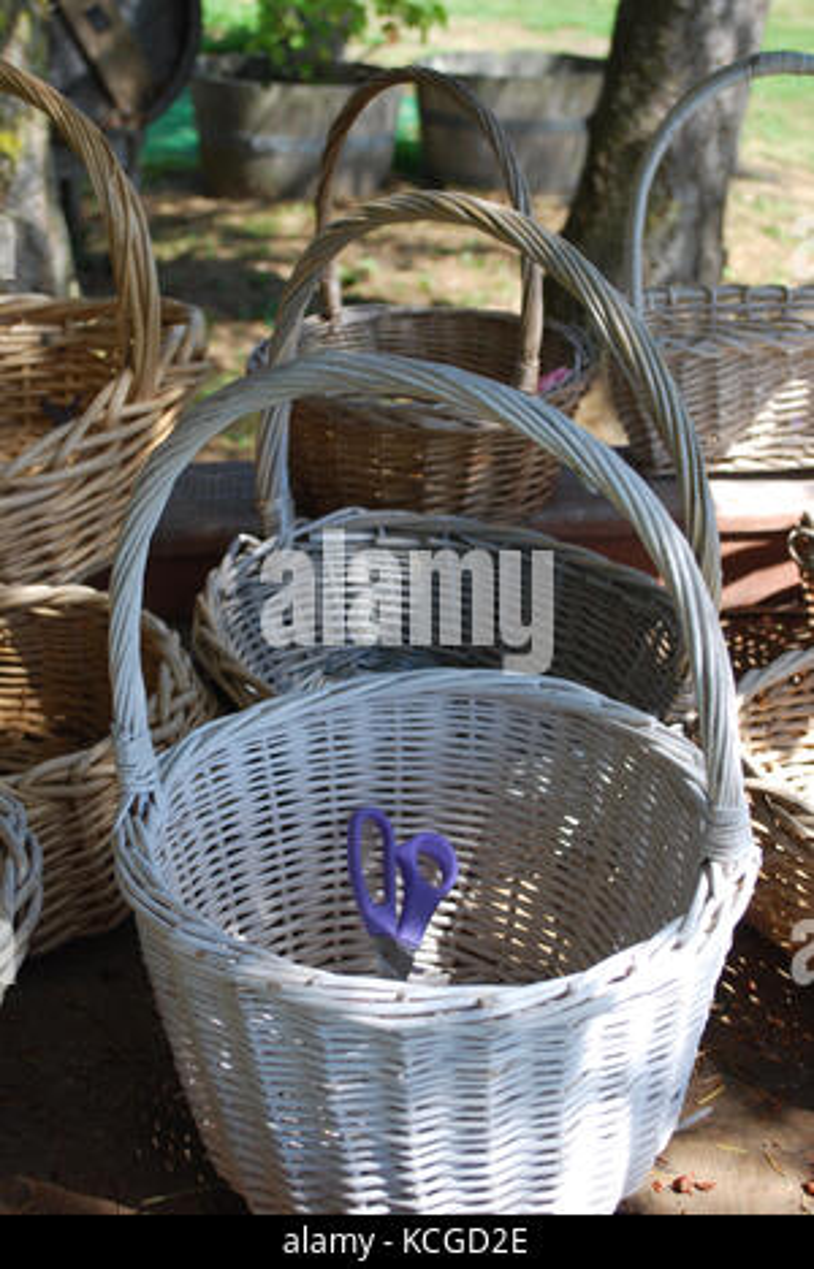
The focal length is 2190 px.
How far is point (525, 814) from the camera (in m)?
1.431
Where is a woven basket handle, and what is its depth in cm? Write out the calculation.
Location: (500, 413)
Edges: (137, 484), (712, 608)
Size in the image = sqrt((712 - 137)**2 + (608 - 484)**2) = 588 px
Real size ~ 31.3 cm
Distance = focal length * real size / size in the image = 2190 * 31.3 / 588 = 116.6 cm
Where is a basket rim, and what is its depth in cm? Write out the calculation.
Location: (383, 991)
Edges: (118, 866), (758, 855)
Size in the image = sqrt((758 - 118)**2 + (866 - 855)**2) = 640 px
Real size ~ 33.2 cm
Distance = focal length * real size / size in the image = 2190 * 33.2 / 640 = 113.6 cm
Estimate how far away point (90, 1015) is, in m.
1.414
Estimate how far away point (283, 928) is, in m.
1.415
